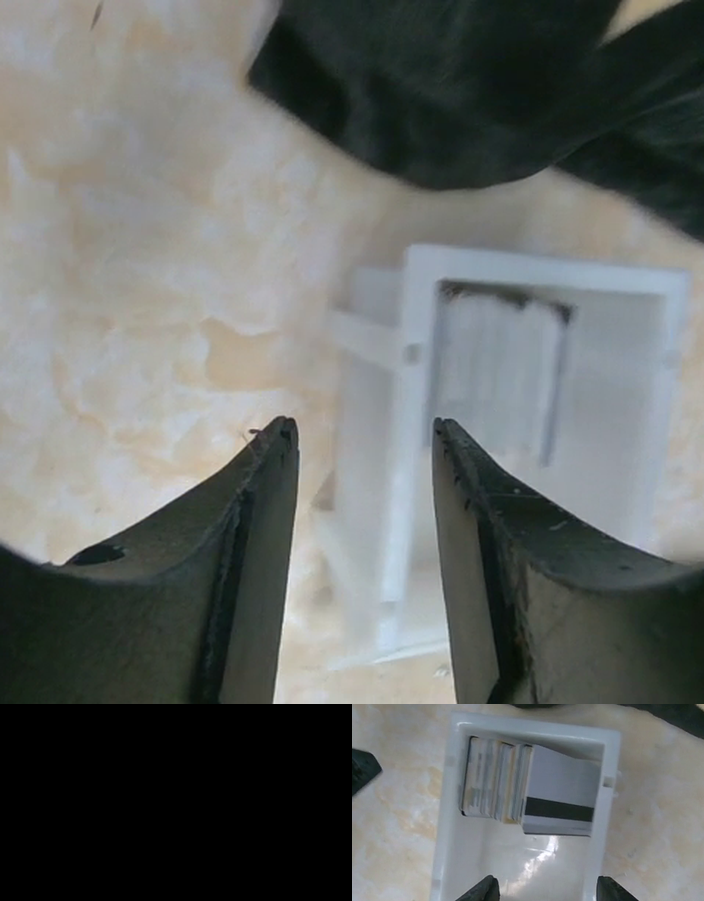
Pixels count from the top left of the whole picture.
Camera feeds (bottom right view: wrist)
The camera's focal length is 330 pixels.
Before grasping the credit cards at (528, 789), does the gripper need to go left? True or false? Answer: True
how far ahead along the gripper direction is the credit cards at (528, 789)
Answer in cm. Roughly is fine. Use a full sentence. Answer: The credit cards at (528, 789) lies ahead of the gripper tips, along the gripper axis, by 9 cm.
